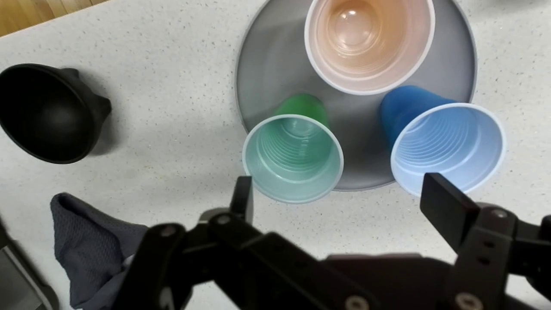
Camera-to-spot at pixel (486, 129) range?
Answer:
11 inches.
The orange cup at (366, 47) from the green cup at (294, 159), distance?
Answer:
6 inches.
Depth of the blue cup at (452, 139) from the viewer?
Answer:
13 inches.
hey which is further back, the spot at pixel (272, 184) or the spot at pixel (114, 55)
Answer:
The spot at pixel (114, 55).
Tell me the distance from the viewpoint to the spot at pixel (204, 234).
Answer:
4 inches.
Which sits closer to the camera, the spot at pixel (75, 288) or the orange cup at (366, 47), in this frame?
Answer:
The orange cup at (366, 47).
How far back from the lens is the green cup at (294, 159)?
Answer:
14 inches.
